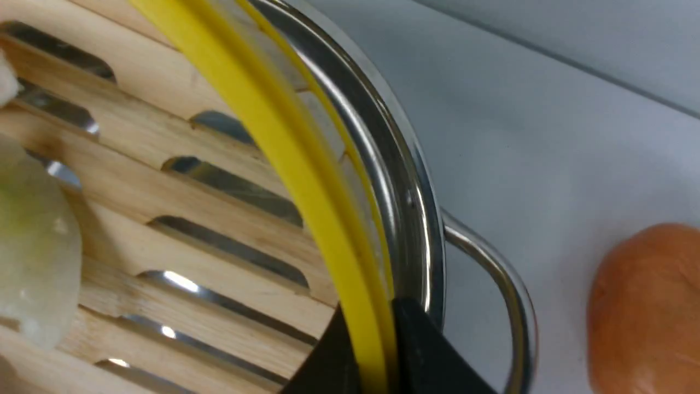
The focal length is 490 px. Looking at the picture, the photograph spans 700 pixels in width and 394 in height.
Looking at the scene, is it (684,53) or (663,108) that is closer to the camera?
(684,53)

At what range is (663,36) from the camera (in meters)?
0.214

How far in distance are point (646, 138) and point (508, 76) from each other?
0.272 ft

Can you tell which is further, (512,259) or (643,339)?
(512,259)

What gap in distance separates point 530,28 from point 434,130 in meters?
0.070

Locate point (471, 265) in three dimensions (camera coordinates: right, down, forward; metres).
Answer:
(0.066, 0.034, 0.269)

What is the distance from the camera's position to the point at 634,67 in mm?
247

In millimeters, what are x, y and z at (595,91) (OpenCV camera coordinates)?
(136, -62, 276)

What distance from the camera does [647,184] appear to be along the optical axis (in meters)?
0.273

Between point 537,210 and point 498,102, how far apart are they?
0.213 feet

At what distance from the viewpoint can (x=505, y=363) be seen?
0.262 meters

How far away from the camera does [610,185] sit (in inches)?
10.77

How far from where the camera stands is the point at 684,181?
273 millimetres

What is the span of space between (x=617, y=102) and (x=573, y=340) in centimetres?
13.2

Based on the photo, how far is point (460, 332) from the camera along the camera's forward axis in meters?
0.265

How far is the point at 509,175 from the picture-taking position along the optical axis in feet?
0.907

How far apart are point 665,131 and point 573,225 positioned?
0.074 m

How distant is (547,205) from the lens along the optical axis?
0.273 metres

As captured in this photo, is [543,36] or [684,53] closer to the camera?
[684,53]

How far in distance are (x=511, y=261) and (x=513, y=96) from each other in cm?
9.4

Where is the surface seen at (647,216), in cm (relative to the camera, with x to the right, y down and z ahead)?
(16.2, 0.7, 27.1)
